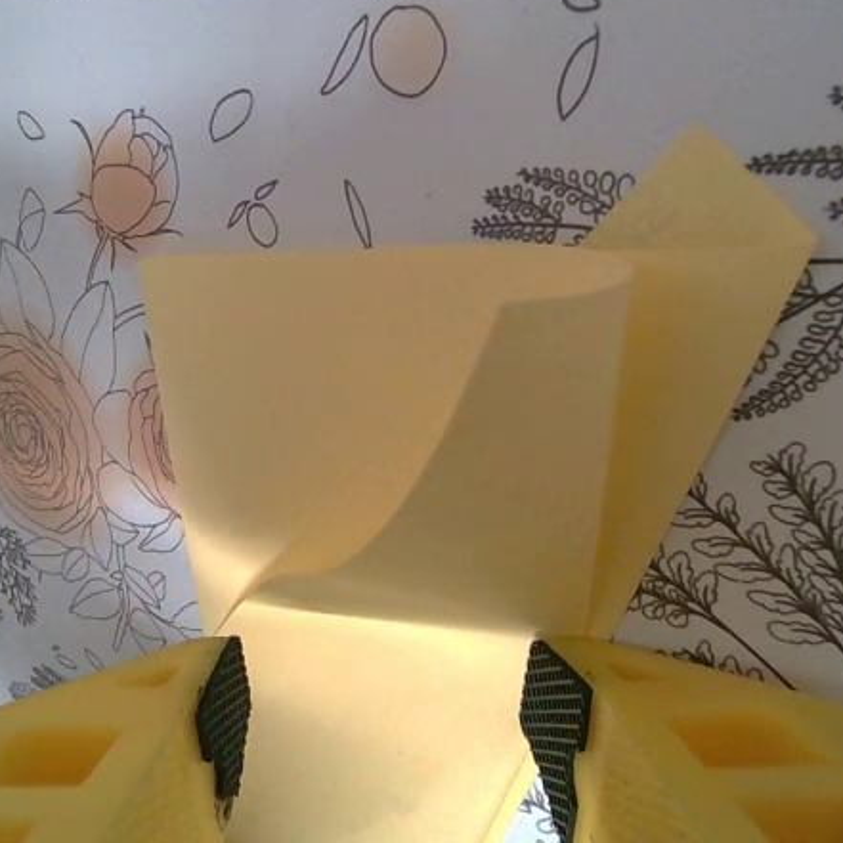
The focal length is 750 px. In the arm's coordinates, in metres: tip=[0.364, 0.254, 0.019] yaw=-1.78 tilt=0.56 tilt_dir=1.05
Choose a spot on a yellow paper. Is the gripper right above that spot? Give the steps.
Yellow paper: at (417, 436)
Going straight down, the gripper lands at: (423, 639)
Offset right in the picture ≈ 0.001 m
Offset up in the picture ≈ 0.029 m
Picture right, in the arm's axes = (cos(yaw), sin(yaw)) = (cos(-1.78), sin(-1.78)) = (-0.208, -0.978)
Picture up, in the arm's axes = (-sin(yaw), cos(yaw)) = (0.978, -0.208)
Move = offset right × picture right + offset up × picture up = 0.001 × (-0.208, -0.978) + 0.029 × (0.978, -0.208) = (0.028, -0.007) m
Target = tip + move = (0.364, 0.254) + (0.028, -0.007) = (0.392, 0.247) m
Distance to move = √(0.028² + (-0.007)²) = 0.029 m
Lined up (within 0.02 m)? 0.029 ≥ 0.02, so no
